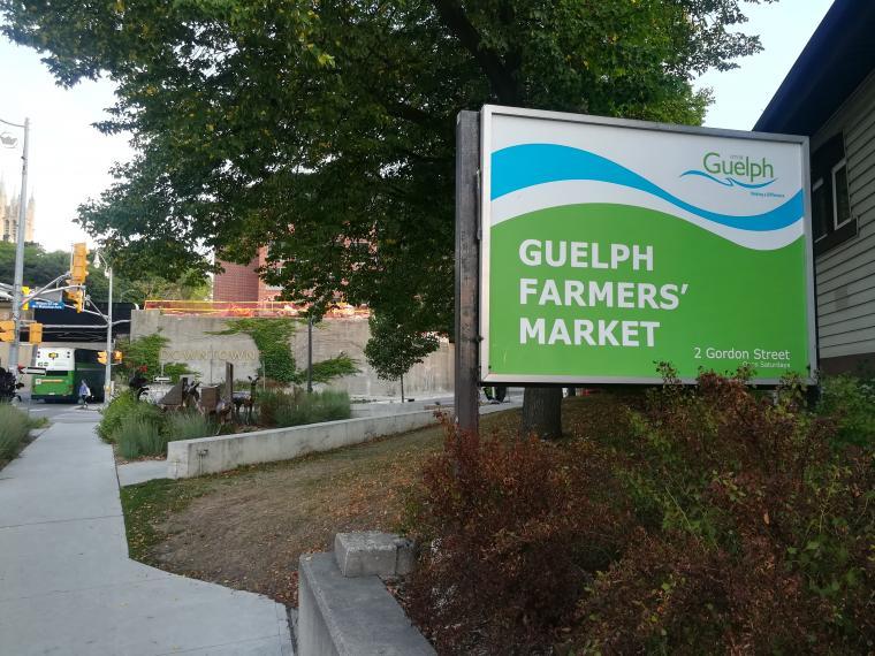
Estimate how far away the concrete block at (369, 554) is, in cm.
405.9
